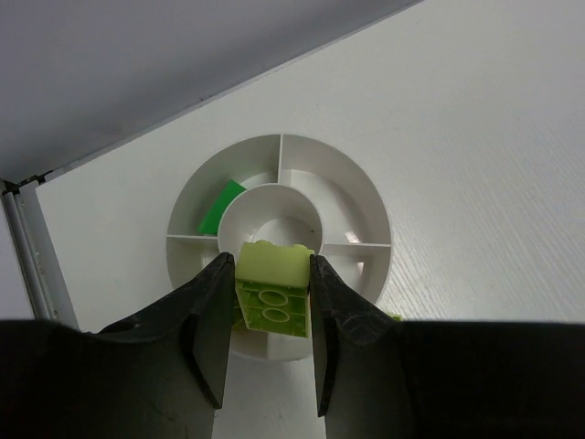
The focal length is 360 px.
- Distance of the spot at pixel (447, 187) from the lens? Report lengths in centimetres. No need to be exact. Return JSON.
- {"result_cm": 32}
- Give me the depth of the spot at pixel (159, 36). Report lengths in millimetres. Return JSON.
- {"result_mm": 306}
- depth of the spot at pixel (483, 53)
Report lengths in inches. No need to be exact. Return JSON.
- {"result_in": 13}
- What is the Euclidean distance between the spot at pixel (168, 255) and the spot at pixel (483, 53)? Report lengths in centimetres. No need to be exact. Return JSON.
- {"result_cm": 34}
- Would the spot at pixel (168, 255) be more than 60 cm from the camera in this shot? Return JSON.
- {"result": false}
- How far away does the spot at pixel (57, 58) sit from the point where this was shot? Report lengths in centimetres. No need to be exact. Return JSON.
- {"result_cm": 28}
